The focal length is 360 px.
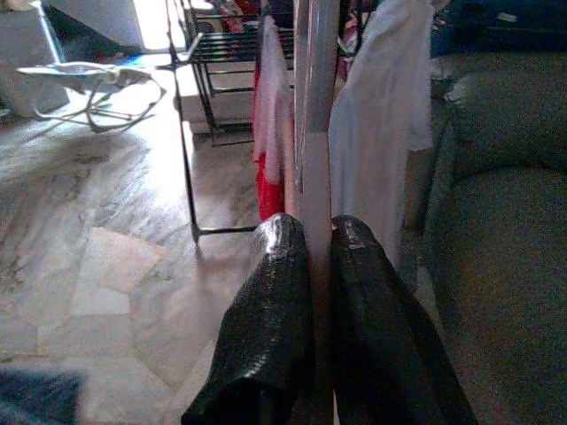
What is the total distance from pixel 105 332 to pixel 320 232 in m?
1.01

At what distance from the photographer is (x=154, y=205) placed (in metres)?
1.33

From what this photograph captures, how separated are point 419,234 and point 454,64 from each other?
45.5cm

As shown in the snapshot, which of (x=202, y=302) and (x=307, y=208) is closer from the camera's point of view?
(x=307, y=208)

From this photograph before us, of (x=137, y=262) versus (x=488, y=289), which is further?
(x=137, y=262)

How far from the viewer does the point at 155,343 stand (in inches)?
35.05

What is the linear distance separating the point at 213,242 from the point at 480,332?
2.621 feet

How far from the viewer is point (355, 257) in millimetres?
71

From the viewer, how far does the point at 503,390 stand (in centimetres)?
53.3

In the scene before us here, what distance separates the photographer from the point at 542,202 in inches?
22.51

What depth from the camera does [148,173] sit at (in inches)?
59.27

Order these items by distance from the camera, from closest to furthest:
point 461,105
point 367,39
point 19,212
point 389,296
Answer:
point 389,296
point 367,39
point 461,105
point 19,212

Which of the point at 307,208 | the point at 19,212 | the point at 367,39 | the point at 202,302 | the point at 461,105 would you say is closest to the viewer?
the point at 307,208

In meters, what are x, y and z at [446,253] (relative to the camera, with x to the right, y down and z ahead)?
(0.330, 0.093, 0.724)

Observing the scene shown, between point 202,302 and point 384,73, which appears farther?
point 202,302

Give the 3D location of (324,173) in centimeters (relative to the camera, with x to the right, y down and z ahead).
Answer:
(1.0, -0.9, 8.9)

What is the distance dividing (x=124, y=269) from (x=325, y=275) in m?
1.14

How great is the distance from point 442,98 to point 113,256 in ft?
3.37

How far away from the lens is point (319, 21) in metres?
0.08

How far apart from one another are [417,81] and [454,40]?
0.41 meters

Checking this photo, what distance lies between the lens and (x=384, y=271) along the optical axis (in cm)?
6.9

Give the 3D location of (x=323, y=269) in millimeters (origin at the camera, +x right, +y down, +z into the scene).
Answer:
(9, 14, 79)

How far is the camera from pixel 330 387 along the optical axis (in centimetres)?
7.1
